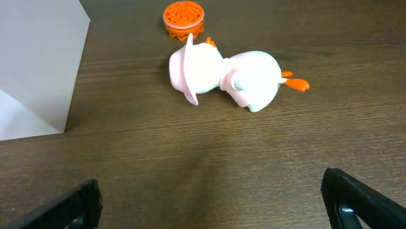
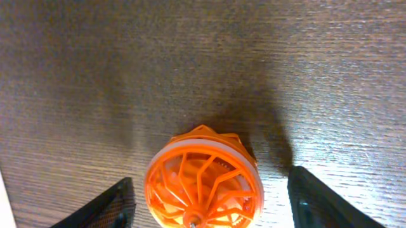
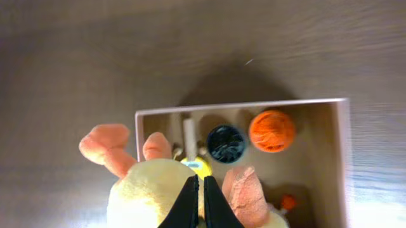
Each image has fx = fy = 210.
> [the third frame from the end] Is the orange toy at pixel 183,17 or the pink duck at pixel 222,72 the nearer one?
The pink duck.
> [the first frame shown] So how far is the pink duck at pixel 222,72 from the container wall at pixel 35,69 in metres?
0.165 meters.
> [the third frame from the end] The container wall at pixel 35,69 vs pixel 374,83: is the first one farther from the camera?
No.
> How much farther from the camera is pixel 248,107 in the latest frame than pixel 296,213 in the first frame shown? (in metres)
0.113 meters.
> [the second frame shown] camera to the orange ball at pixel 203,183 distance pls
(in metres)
0.082 meters.
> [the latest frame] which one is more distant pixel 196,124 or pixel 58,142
Pixel 58,142.
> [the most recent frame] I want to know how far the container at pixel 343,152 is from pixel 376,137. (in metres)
0.042 meters.
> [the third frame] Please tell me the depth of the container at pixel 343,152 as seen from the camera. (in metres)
0.257 meters.
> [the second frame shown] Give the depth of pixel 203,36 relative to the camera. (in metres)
0.092 meters.
